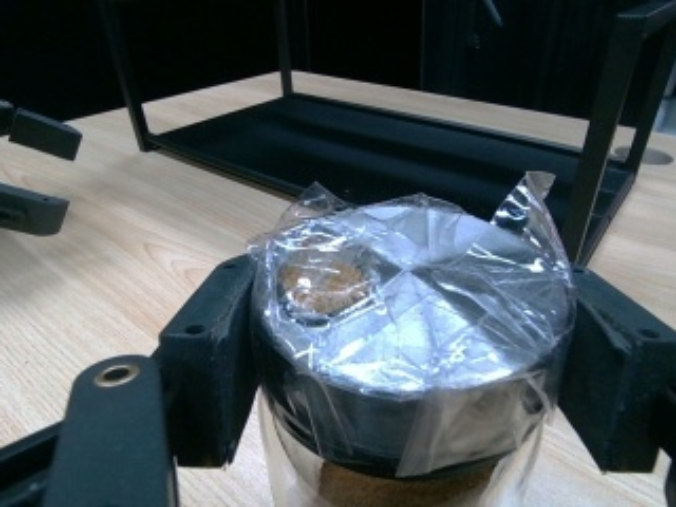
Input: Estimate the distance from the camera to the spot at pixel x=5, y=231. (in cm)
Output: By my estimate, the spot at pixel x=5, y=231 is 25.1 centimeters from the camera.
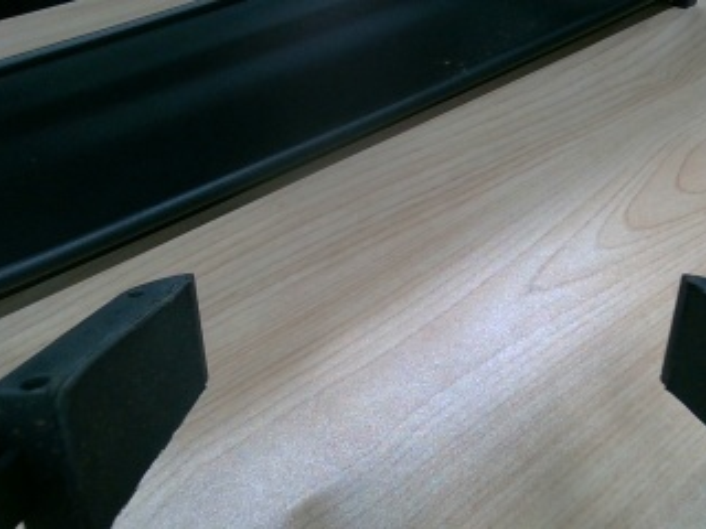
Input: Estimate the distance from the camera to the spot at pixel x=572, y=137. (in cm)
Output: By my estimate, the spot at pixel x=572, y=137 is 19.8 centimeters from the camera.
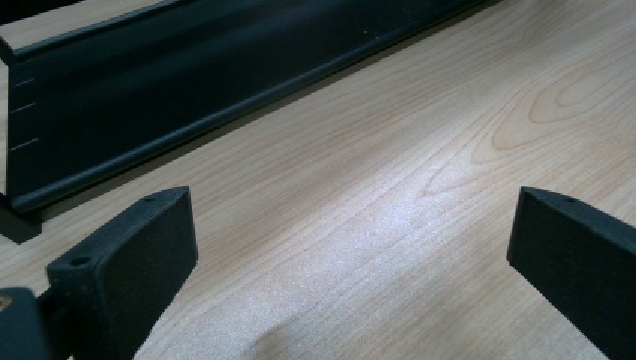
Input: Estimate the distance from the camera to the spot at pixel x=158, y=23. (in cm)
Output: By my estimate, the spot at pixel x=158, y=23 is 28.0 centimeters from the camera.
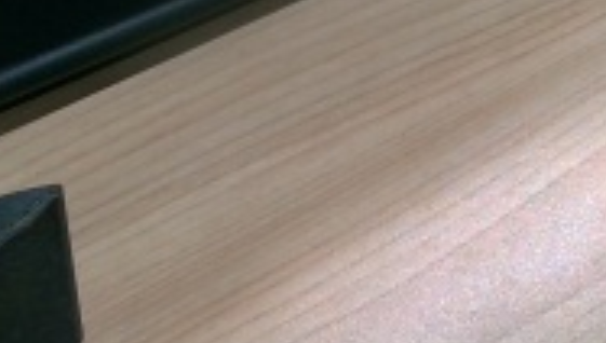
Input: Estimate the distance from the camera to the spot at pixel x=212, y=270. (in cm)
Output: By my estimate, the spot at pixel x=212, y=270 is 14.0 centimeters from the camera.
